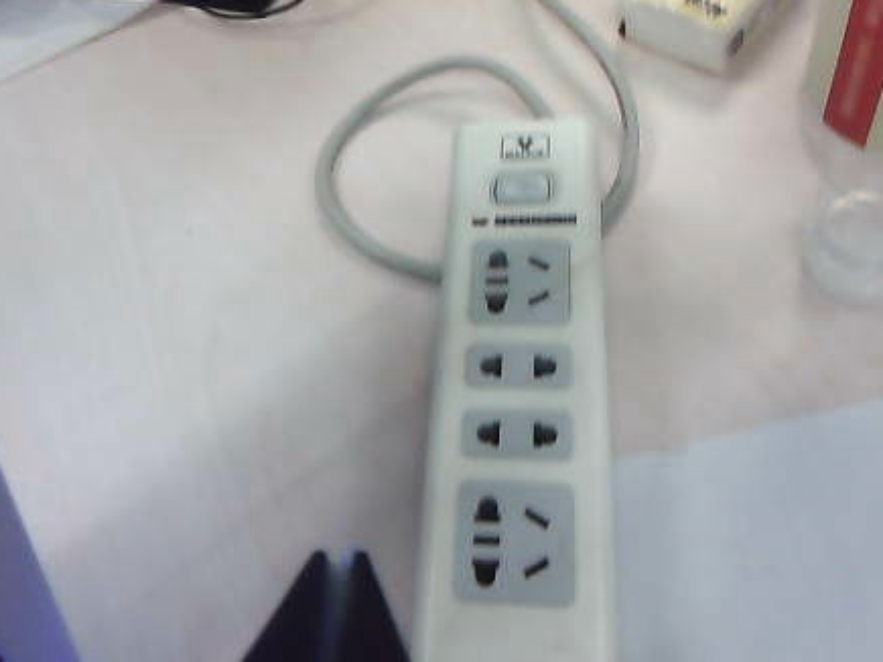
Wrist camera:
The side-to-side move that centers the gripper on the white paper sheet at pixel <869, 547> is 14.3 cm to the right.
Measured from the fingertips, the power strip at pixel <518, 541> is 18.6 cm away.
The approach-axis offset between the TCP and the white paper sheet at pixel <869, 547> is 12.9 cm.
